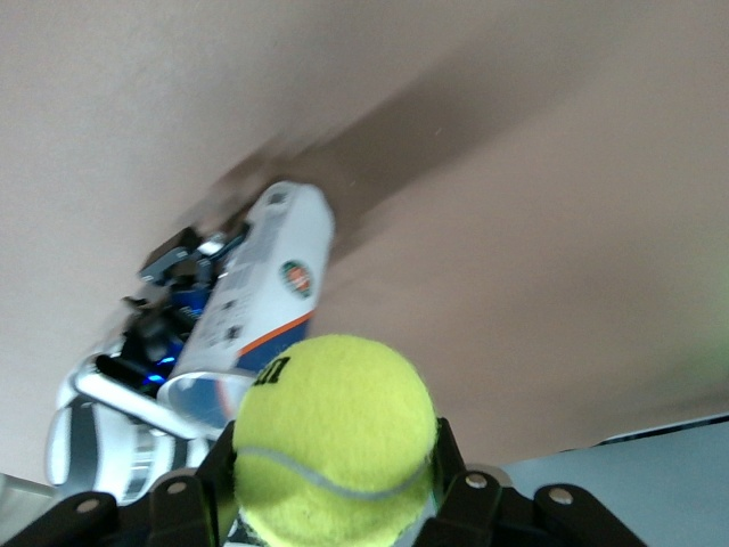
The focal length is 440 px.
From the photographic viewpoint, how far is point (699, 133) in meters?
0.344

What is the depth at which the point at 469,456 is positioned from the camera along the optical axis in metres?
0.865

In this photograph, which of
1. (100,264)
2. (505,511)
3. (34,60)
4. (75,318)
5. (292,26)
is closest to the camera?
(505,511)

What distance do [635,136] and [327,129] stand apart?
247 mm

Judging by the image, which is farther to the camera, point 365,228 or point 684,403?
point 684,403

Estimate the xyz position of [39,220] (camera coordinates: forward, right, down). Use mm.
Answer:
(461, -346, -58)

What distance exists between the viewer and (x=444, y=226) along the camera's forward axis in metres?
0.431

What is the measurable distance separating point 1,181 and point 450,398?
0.621 m

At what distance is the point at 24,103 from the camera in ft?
1.190

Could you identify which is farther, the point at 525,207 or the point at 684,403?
the point at 684,403

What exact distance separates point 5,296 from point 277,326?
0.505m

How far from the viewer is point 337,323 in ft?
1.847

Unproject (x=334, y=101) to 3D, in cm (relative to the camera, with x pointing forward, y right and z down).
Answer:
(34.6, -2.6, -13.6)

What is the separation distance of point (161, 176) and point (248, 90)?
13.0 centimetres

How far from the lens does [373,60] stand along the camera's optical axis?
321mm

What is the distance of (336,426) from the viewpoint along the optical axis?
11.5 centimetres

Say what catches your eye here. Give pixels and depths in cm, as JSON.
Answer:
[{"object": "can", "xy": [256, 295], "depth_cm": 27.6}]

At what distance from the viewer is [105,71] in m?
0.340
